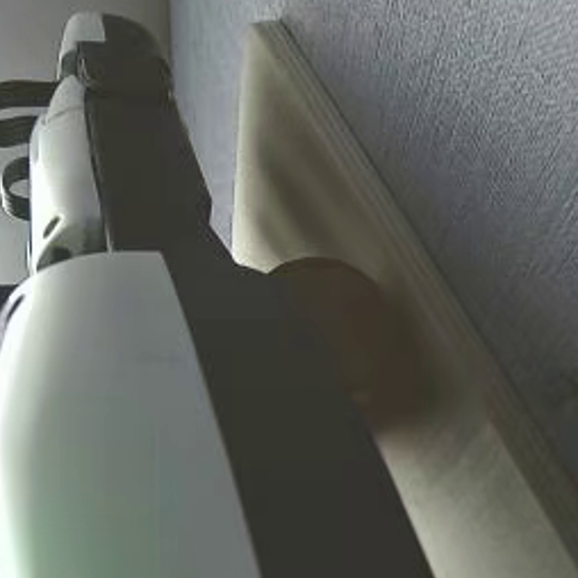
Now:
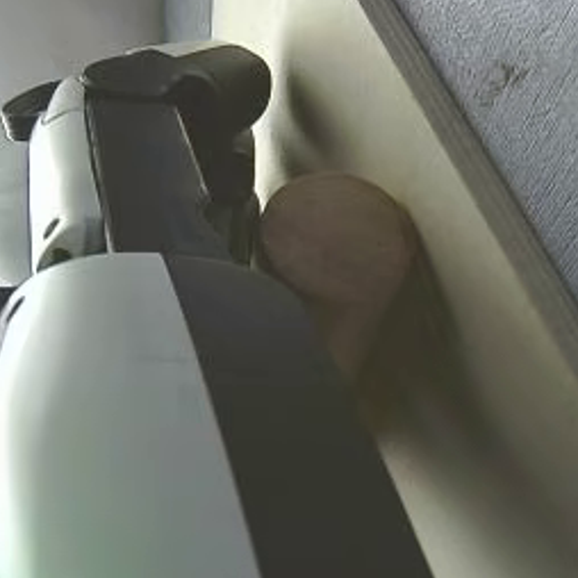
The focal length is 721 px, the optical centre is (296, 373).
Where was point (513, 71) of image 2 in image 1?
out of view
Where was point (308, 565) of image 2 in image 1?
on the gripper
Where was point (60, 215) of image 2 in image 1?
on the gripper
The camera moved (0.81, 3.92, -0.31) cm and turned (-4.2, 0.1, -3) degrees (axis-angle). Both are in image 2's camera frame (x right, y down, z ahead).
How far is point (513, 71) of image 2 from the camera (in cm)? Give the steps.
Same point in image 1: out of view, so can't triangulate
Depth ~ 9.9 cm
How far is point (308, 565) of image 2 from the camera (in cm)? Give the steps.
Same point in image 1: it moves with the camera, so can't triangulate
Depth ~ 5.8 cm
